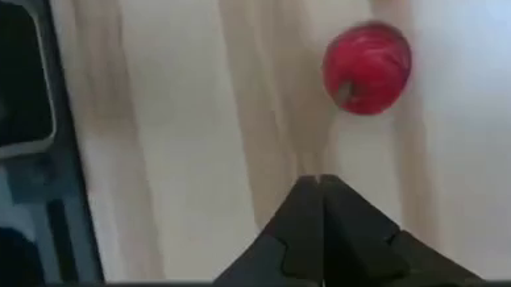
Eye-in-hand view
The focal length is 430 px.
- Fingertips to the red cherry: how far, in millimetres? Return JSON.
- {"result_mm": 34}
